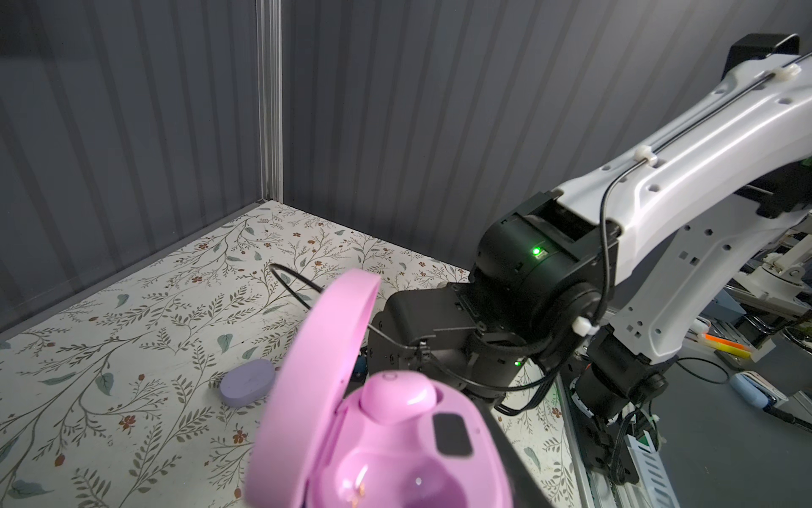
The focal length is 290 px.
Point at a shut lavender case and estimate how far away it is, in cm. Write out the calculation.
Pixel: (246, 381)
Edges: (239, 366), (256, 400)
Size in the image = sqrt((256 - 239)^2 + (400 - 366)^2) = 38 px
Actual size ≈ 4.5 cm
Depth = focal length * actual size / size in the image = 290 * 4.5 / 38 = 34.3 cm
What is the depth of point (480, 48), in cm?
53.7
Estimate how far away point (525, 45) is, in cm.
51.9
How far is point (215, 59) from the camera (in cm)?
52.5
